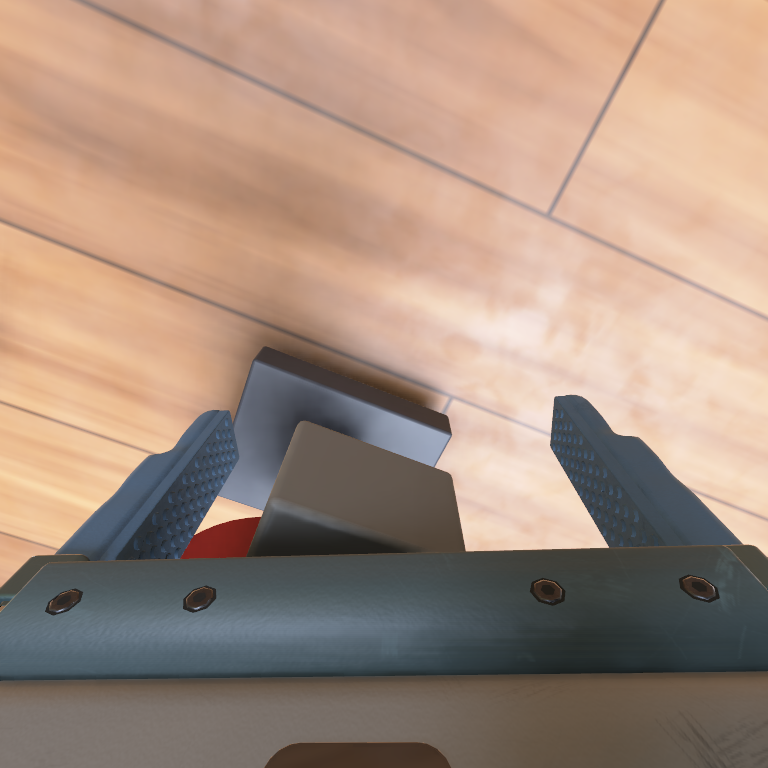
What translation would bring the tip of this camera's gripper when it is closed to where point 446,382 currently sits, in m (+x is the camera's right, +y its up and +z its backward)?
(0.034, 0.016, -0.108)

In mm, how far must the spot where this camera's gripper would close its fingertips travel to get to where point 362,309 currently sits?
108

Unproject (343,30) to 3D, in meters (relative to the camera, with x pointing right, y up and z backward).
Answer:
(-0.018, 0.154, -0.203)

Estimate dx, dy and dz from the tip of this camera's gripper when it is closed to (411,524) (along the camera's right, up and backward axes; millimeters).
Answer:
(4, -15, 61)

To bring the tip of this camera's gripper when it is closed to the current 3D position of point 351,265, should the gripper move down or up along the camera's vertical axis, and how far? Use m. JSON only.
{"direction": "up", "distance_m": 0.078}

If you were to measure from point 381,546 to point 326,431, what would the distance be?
0.119 ft

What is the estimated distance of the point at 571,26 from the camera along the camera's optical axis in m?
0.200

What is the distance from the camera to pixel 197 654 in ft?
0.197

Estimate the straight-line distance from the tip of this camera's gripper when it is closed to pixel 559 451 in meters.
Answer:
0.057

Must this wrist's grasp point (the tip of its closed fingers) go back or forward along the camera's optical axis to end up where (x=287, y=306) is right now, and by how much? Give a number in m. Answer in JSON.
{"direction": "forward", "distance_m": 0.092}

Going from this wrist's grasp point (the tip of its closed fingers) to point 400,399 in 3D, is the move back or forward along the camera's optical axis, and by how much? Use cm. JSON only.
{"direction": "forward", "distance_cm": 9.3}

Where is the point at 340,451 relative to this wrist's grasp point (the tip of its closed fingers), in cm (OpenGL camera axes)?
(-1.3, -0.1, 4.7)

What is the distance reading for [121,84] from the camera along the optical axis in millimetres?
213

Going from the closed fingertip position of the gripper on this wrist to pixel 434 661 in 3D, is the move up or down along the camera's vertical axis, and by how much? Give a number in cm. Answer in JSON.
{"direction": "down", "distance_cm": 1.9}

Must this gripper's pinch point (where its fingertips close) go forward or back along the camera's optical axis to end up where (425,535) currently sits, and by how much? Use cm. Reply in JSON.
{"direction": "back", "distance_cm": 6.2}

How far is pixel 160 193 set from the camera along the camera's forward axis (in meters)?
0.232

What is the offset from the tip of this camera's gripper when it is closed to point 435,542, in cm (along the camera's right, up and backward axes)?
(0.9, -1.9, 6.3)

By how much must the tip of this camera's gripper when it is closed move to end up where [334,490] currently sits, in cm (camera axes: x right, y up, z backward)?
(-1.3, -0.8, 6.1)

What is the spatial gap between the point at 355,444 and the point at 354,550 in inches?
1.24

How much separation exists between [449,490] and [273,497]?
48mm
